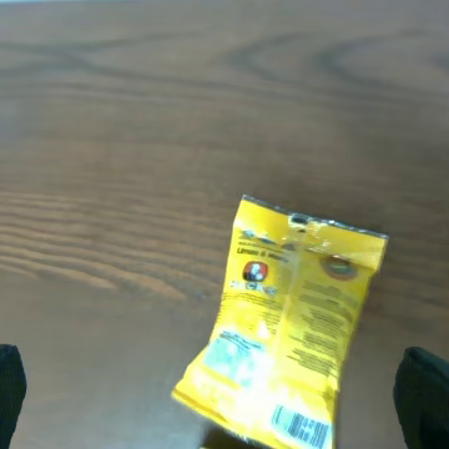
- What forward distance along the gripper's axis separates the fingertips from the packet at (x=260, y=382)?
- about 11.6 cm
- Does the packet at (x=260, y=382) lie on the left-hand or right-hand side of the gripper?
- right
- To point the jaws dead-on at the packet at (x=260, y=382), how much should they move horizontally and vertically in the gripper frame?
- right 3.4 cm, then down 13.1 cm
